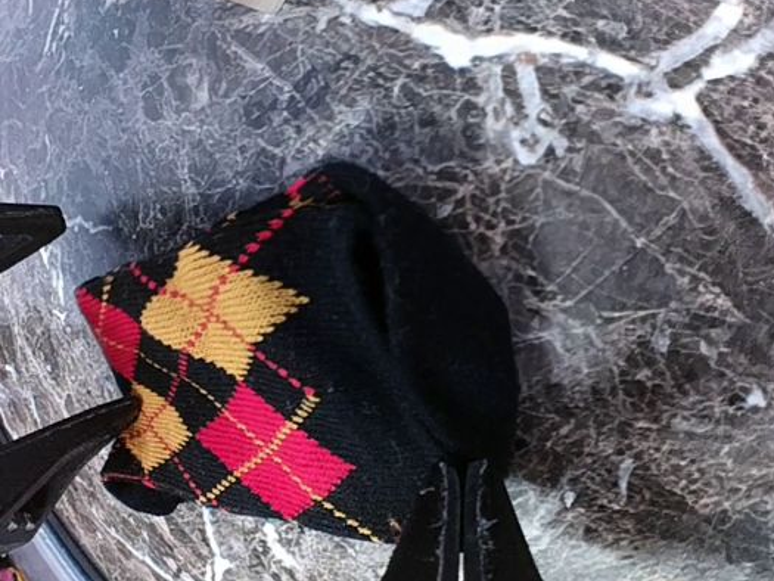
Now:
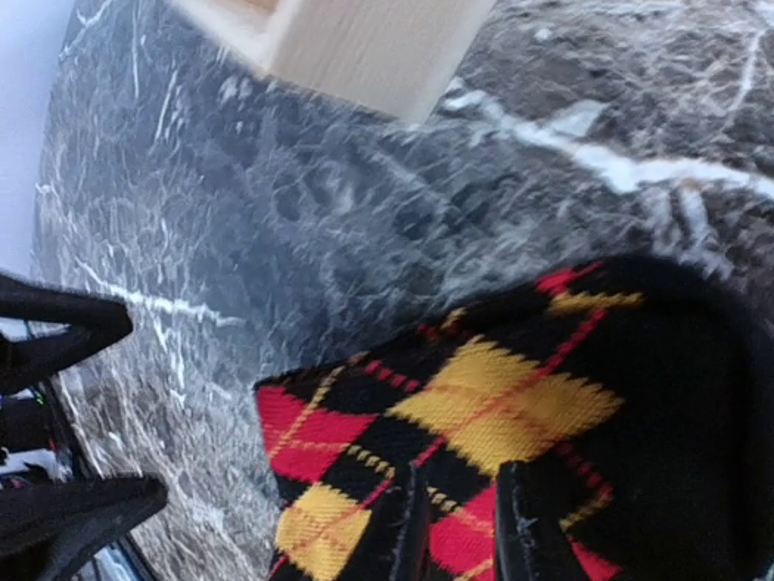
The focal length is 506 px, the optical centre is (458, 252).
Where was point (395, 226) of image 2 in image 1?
[243, 116]
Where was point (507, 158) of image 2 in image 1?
[348, 41]
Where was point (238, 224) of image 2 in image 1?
[109, 131]
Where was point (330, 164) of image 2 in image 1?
[191, 61]
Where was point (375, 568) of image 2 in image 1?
on the gripper
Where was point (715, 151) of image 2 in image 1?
[553, 26]
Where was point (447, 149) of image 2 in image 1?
[294, 37]
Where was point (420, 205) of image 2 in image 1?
[266, 94]
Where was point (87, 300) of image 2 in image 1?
moved
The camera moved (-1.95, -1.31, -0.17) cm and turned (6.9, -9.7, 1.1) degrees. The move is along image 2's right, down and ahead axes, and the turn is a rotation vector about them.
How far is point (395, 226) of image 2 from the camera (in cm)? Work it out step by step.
Match in image 1: (243, 116)
Lens distortion: too large to triangulate
Estimated depth ≈ 14.1 cm
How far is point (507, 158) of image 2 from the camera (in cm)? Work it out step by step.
Match in image 1: (348, 41)
Lens distortion: too large to triangulate
Estimated depth ≈ 12.1 cm
